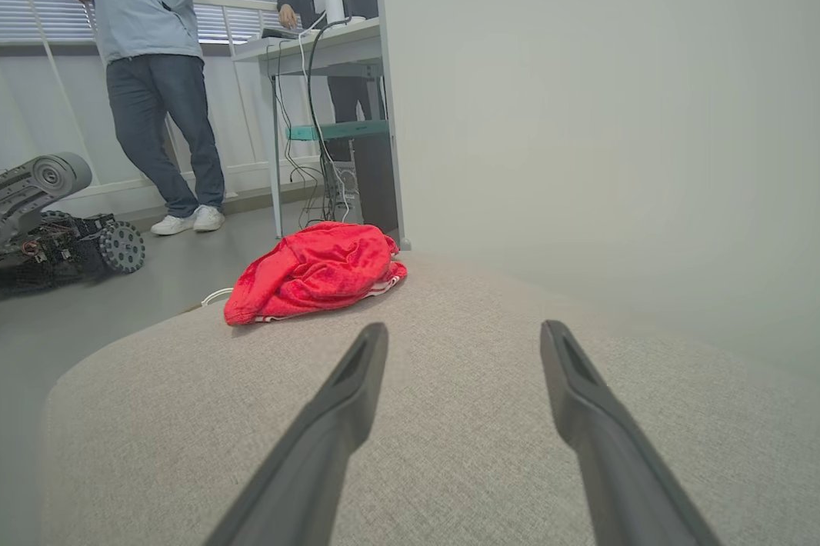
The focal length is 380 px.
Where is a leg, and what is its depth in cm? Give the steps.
Position in the image: (136, 104)
Opposite edges: (119, 60), (172, 215)
Size in pixels = sqrt((172 - 119)^2 + (215 - 60)^2) = 164 px
Physical size: about 69.4 cm
Depth = focal length * physical size / size in pixels = 380 * 69.4 / 164 = 160.8 cm
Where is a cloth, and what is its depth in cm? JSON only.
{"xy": [146, 20], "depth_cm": 138.5}
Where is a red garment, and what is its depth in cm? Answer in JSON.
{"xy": [327, 268], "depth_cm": 39.9}
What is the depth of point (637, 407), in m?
0.268
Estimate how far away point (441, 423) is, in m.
0.260
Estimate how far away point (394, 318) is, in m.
0.394
